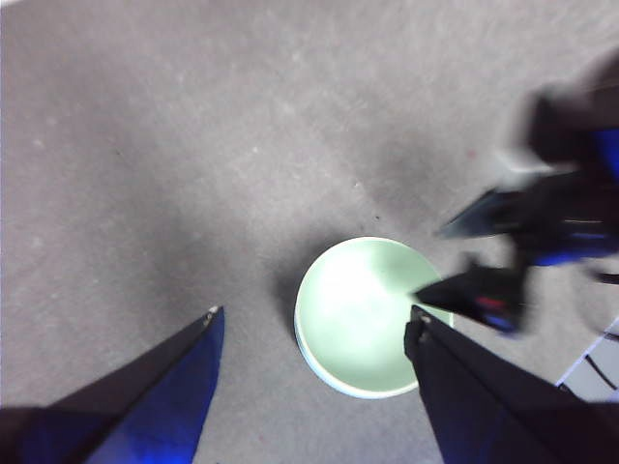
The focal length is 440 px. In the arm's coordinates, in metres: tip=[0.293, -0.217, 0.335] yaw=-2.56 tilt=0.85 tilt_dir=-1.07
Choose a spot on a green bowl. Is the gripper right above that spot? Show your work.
Green bowl: at (355, 299)
Where the gripper would land: (289, 421)
Offset right in the picture ≈ 0.067 m
Offset up in the picture ≈ 0.118 m
Picture right, in the arm's axes = (cos(yaw), sin(yaw)) = (cos(-2.56), sin(-2.56)) = (-0.836, -0.549)
Picture up, in the arm's axes = (-sin(yaw), cos(yaw)) = (0.549, -0.836)
Move = offset right * picture right + offset up * picture up = 0.067 * (-0.836, -0.549) + 0.118 * (0.549, -0.836) = (0.009, -0.135) m
Goal = tip + move = (0.293, -0.217) + (0.009, -0.135) = (0.302, -0.352) m
Length of the move = sqrt(0.009^2 + (-0.135)^2) = 0.135 m
Lined up (within 0.02 m)? 0.135 >= 0.02, so no
